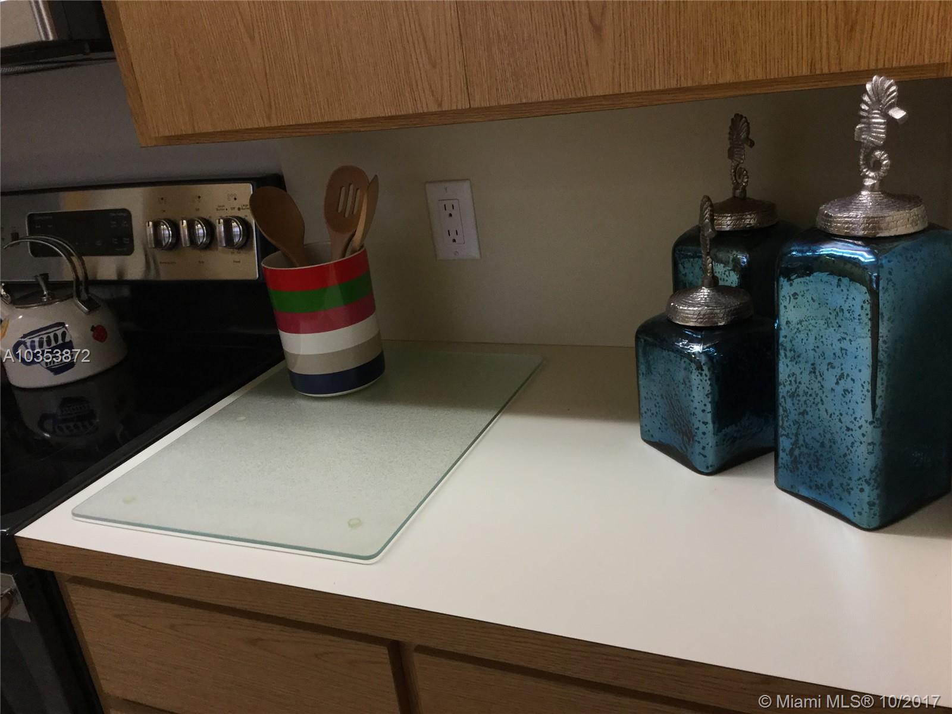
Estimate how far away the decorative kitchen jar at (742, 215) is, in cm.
101.6
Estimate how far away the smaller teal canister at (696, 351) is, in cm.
88.4
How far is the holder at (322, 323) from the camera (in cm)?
120.0
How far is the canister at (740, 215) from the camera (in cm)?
101.6
